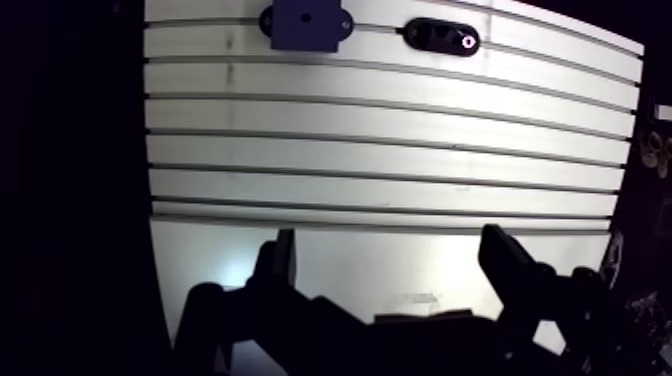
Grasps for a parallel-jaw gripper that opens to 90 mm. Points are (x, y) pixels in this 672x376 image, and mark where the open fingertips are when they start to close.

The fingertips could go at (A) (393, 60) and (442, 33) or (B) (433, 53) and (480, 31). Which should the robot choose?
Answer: B

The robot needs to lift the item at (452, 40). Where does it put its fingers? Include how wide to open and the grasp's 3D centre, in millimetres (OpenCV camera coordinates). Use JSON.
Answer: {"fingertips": [[455, 61], [456, 17]], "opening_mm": 59, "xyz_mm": [173, -196, 445]}

